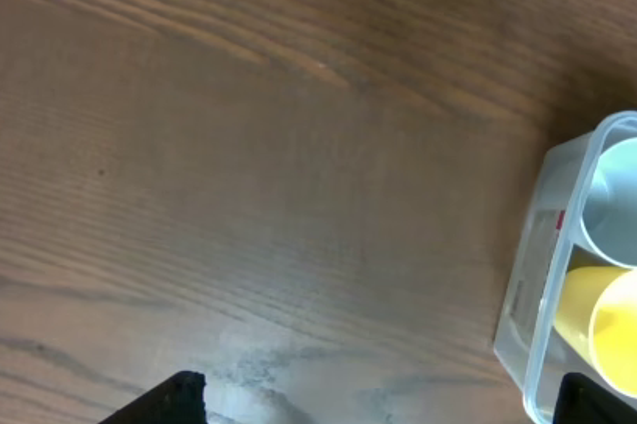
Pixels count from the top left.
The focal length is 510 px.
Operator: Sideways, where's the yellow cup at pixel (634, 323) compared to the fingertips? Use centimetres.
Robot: right by 16.9 centimetres
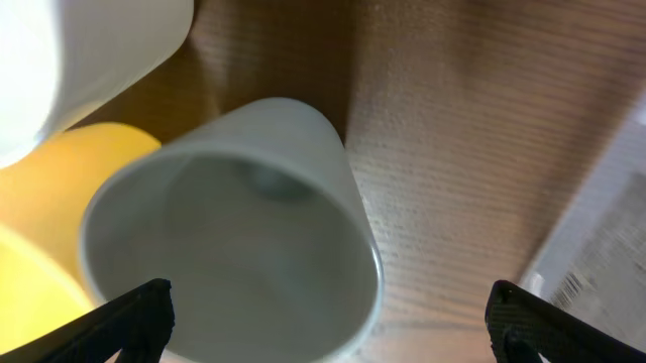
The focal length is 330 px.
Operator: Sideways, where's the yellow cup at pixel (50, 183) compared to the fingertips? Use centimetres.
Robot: left by 8.6 centimetres
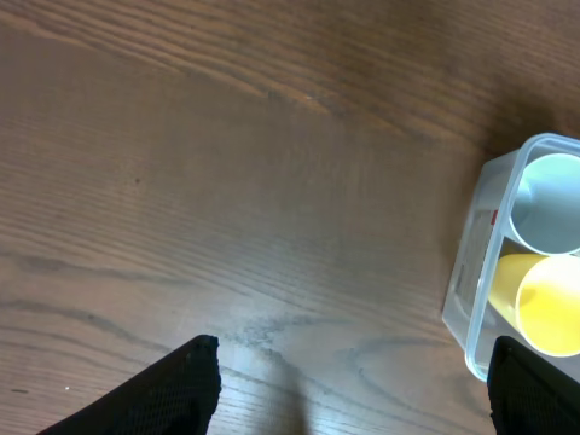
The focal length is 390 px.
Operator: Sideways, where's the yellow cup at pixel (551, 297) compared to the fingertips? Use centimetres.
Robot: right by 16.8 centimetres
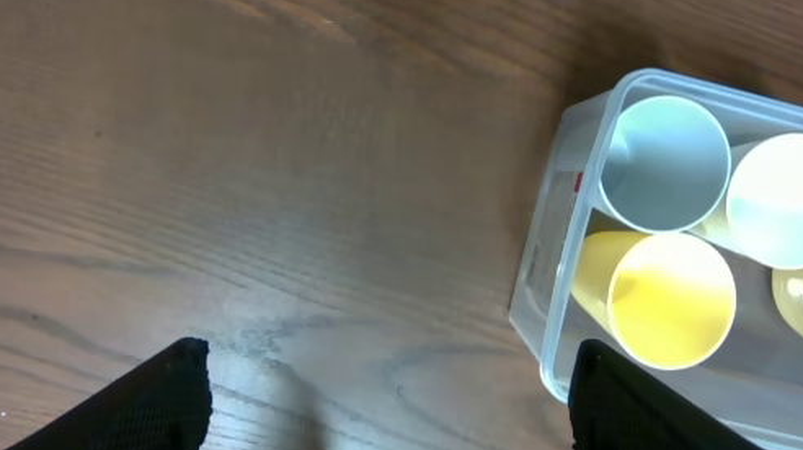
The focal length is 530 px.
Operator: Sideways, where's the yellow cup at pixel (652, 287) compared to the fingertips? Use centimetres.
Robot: right by 16.5 centimetres
